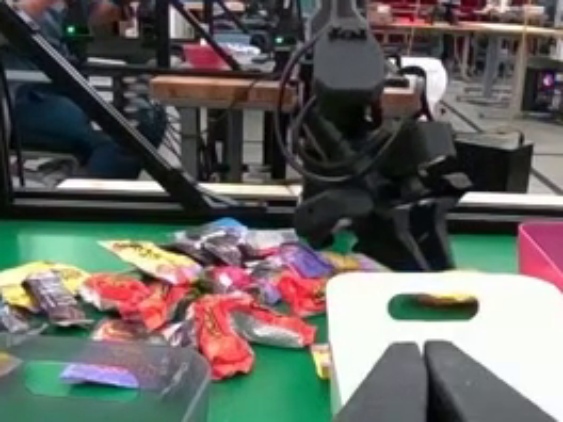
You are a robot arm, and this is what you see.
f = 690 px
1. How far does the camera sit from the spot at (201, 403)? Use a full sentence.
In camera coordinates, the spot at (201, 403) has a depth of 0.280 m.
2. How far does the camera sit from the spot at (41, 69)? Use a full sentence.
In camera coordinates, the spot at (41, 69) has a depth of 0.739 m.
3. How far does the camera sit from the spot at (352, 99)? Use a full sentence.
In camera coordinates, the spot at (352, 99) has a depth of 0.564 m.
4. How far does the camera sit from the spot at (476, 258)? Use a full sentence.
In camera coordinates, the spot at (476, 258) has a depth of 0.684 m.
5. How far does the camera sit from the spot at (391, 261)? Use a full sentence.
In camera coordinates, the spot at (391, 261) has a depth of 0.594 m.
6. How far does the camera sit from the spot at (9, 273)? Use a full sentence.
In camera coordinates, the spot at (9, 273) has a depth of 0.589 m.
